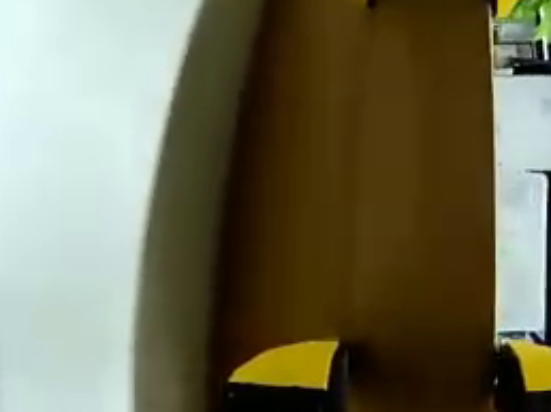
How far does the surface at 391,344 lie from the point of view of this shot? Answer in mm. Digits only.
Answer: 118
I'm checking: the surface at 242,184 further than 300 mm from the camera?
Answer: nope
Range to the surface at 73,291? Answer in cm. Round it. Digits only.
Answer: 11
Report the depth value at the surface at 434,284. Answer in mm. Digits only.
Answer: 116
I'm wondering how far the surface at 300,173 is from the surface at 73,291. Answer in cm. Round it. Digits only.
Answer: 8
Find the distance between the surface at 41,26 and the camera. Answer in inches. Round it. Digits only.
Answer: 4
